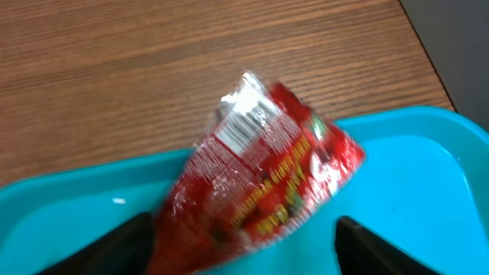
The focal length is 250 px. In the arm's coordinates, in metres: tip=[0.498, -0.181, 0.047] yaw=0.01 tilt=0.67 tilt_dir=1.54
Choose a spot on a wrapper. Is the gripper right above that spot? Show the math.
Wrapper: pixel (276, 160)
Where the gripper would land: (241, 220)
Gap right in the picture ≈ 0.016 m
Gap up in the picture ≈ 0.028 m
Picture right, in the arm's axes = (cos(yaw), sin(yaw)) = (cos(0.01), sin(0.01)) = (1.000, 0.010)
Picture up, in the arm's axes = (-sin(yaw), cos(yaw)) = (-0.010, 1.000)
Move = gap right × picture right + gap up × picture up = 0.016 × (1.000, 0.010) + 0.028 × (-0.010, 1.000) = (0.016, 0.028) m
Goal = tip + move = (0.498, -0.181) + (0.016, 0.028) = (0.514, -0.153) m
Length of the move = √(0.016² + 0.028²) = 0.032 m
Lined up (within 0.02 m)? 0.032 ≥ 0.02, so no
